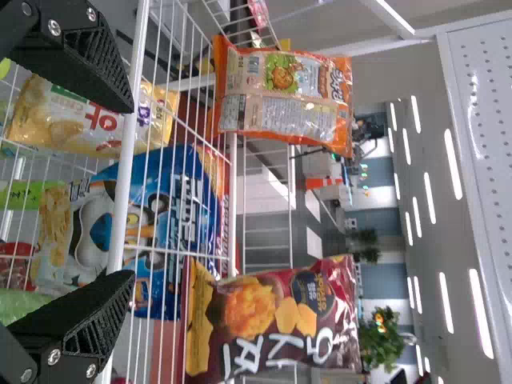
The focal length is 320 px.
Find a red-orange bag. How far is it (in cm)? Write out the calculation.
Position in the image: (290, 98)
Edge pixels: (217, 85), (351, 107)
Size in pixels = √((351 - 217)² + (107 - 85)²) = 136 px
Actual size ≈ 21.5 cm
Depth = focal length · actual size / size in pixels = 320 · 21.5 / 136 = 50.6 cm
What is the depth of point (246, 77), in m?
0.469
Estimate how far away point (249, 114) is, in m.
0.468
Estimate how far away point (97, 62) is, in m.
0.123
